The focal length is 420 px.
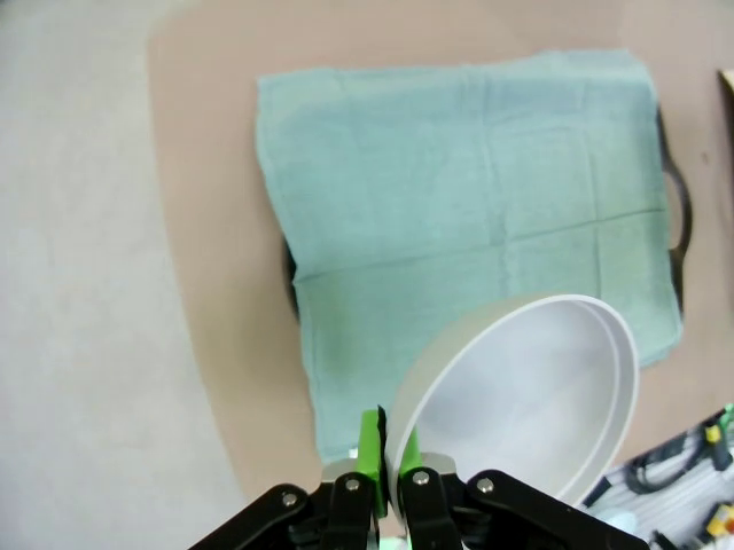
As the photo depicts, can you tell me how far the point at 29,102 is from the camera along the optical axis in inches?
11.97

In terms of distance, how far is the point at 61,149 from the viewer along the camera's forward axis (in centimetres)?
31.8

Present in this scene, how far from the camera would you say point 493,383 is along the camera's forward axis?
0.536 ft

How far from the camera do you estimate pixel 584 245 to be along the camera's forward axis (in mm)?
381

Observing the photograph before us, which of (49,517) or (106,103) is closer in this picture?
(106,103)

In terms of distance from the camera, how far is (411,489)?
0.305 feet

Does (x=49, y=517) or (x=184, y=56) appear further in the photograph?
(x=49, y=517)

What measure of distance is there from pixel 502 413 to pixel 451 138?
0.871ft

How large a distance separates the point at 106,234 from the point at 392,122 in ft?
0.915

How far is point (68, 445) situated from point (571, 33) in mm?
737

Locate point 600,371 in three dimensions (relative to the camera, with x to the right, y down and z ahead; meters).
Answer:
(0.105, 0.038, 0.158)

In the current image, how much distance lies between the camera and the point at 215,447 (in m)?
0.376

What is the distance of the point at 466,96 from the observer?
350 mm

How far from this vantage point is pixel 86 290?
33.9 centimetres

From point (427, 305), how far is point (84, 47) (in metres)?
0.426

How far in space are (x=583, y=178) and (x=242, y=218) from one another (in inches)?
13.03

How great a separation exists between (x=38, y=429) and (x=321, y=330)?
37.2 centimetres

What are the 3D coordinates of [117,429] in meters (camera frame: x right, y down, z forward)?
(-0.252, 0.151, 0.364)

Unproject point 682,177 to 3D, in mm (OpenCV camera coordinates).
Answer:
(385, -127, 378)

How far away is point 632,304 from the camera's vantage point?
392 millimetres
